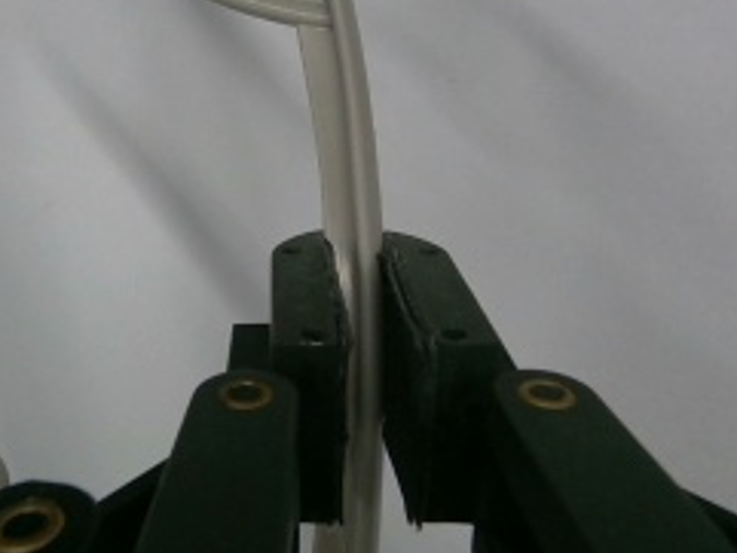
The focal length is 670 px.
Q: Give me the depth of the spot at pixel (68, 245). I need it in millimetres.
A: approximately 191 mm
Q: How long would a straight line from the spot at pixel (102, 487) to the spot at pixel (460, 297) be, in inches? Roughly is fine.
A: approximately 5 in
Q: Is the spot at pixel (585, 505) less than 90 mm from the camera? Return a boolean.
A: true
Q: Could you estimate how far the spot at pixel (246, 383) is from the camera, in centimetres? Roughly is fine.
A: approximately 7 cm
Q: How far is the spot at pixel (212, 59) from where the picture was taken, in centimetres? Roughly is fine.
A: approximately 21 cm
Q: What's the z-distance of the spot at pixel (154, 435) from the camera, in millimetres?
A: approximately 175 mm
